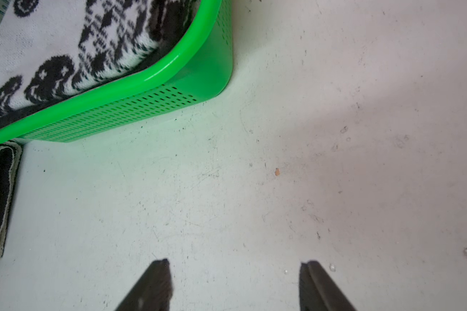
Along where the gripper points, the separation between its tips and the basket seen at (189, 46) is 114 mm.
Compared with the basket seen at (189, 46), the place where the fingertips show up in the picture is lower.
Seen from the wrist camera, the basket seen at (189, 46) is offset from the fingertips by 37 mm left.
